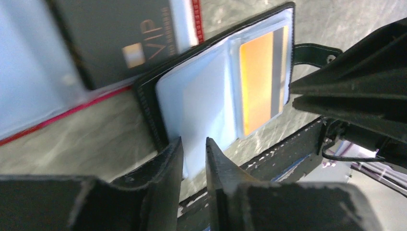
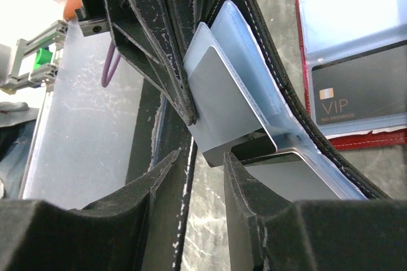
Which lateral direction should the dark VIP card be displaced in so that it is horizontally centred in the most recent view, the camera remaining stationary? left
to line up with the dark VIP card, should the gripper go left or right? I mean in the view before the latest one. left
